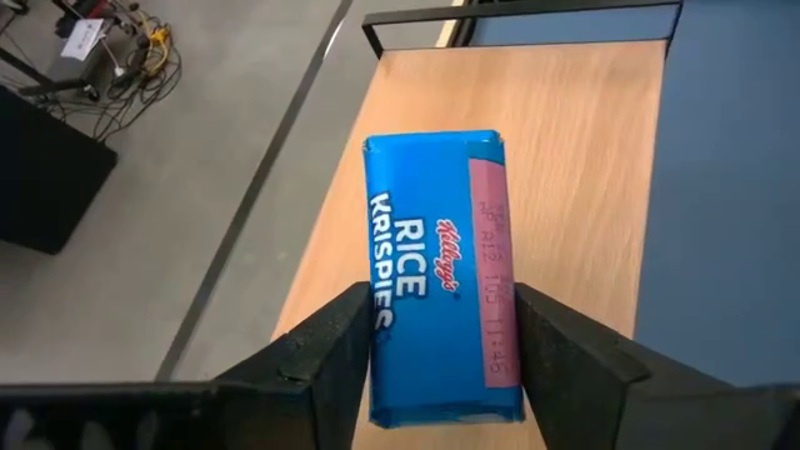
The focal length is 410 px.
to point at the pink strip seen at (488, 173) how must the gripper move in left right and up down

Right by 1.1 cm and up by 3.4 cm.

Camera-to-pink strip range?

10.1 cm.

